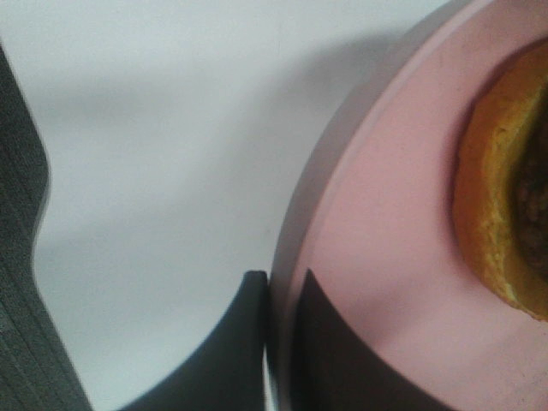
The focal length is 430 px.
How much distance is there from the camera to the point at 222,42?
0.19 metres

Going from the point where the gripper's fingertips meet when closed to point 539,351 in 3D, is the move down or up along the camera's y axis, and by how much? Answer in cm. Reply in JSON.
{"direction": "down", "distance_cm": 2.8}

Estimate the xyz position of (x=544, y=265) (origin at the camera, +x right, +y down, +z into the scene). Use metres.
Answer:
(0.079, 0.023, 0.127)

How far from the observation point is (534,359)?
0.16 metres

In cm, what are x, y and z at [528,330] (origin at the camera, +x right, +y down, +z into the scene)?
(9.1, 5.0, 15.4)

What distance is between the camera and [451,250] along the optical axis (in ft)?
0.45

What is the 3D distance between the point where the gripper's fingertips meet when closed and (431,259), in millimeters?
51

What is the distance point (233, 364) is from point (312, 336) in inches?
0.69

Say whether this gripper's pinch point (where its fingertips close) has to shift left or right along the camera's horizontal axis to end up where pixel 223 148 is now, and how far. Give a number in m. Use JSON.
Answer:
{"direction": "left", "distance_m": 0.025}

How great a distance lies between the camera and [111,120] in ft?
0.58

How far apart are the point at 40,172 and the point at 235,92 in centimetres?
8.9

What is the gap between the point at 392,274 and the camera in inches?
5.02

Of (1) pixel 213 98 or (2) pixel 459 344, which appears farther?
(1) pixel 213 98

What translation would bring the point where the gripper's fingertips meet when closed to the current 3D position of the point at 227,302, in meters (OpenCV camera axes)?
(-0.027, 0.033, 0.121)

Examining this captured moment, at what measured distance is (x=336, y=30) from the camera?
0.711 ft

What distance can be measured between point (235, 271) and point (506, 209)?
0.487ft

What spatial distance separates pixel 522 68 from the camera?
0.12m

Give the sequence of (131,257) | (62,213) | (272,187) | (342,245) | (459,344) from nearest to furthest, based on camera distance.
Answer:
(342,245)
(459,344)
(62,213)
(131,257)
(272,187)

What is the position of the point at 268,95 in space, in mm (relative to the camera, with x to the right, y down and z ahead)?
(-3, -46, 210)

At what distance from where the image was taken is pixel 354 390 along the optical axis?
0.07 metres

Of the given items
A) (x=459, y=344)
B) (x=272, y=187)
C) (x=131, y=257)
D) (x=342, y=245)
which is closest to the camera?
(x=342, y=245)

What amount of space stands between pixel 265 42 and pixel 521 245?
13.6 cm

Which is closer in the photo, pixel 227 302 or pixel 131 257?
pixel 131 257

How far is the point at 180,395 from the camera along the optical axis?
0.06m

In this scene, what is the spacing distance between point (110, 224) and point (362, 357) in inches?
5.82

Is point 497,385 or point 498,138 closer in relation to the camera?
point 498,138

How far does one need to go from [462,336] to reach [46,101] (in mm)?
173
